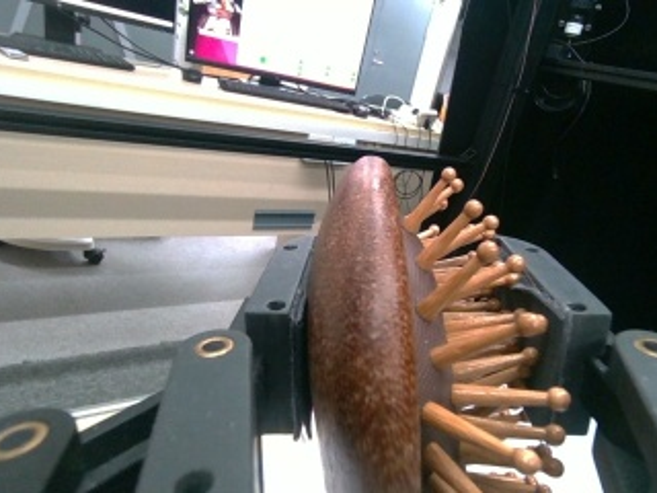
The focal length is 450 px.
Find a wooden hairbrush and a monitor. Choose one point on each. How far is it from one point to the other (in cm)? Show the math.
Wooden hairbrush: pixel (395, 395), depth ≈ 6.7 cm
Monitor: pixel (292, 42), depth ≈ 150.4 cm
Gap in the image plane ≈ 75.5 cm
Depth gap = 150.4 - 6.7 = 143.7 cm
Straight-line distance = √(gap in the image plane² + depth gap²) = √(75.5² + 143.7²) = 162.3 cm
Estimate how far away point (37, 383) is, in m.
1.097
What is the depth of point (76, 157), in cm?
108.4
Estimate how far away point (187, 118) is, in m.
1.140
